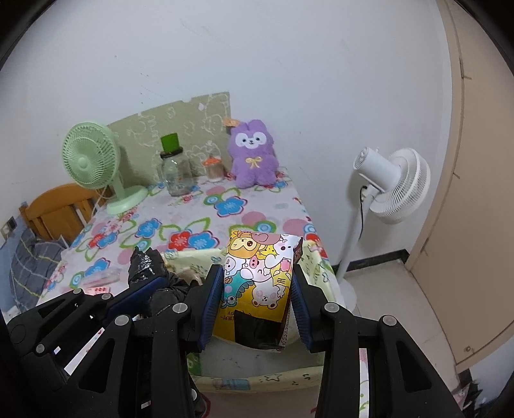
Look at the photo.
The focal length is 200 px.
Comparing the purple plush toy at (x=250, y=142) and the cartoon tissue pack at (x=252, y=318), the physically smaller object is the cartoon tissue pack.
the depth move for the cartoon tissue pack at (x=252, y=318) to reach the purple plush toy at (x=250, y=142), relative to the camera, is farther
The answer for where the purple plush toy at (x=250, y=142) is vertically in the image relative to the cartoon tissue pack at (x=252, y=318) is up.
